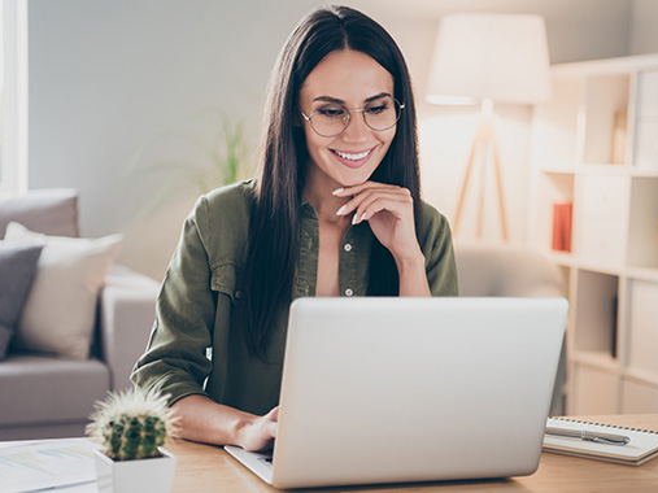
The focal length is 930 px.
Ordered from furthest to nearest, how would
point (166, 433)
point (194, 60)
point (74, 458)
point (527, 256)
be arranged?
point (194, 60), point (527, 256), point (74, 458), point (166, 433)

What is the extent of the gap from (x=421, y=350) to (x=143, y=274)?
115 inches

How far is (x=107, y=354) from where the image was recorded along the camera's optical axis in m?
2.92

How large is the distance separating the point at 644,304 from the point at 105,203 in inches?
82.7

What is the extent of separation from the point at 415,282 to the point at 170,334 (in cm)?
42

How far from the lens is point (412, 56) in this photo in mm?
4080

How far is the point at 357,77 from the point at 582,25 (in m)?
3.05

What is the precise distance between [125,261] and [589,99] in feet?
6.48

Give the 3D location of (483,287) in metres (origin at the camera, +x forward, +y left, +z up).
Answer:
(2.37, -0.39, -0.10)

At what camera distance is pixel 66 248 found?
3.07 metres

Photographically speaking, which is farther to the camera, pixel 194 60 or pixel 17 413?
pixel 194 60

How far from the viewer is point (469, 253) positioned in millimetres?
2394

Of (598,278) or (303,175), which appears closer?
(303,175)

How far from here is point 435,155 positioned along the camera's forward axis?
163 inches

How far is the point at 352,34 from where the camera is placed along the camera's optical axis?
155cm

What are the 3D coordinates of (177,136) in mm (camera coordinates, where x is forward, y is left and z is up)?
(3742, 606, 438)

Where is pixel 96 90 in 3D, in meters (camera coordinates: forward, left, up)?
(3.63, 0.90, 0.60)

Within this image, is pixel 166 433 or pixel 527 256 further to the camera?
pixel 527 256

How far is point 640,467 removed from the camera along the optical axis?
1.18 metres

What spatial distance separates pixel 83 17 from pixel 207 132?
0.64 metres

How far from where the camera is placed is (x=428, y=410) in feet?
3.31

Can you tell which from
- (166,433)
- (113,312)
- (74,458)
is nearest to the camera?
(166,433)

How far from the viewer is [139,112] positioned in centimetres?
369
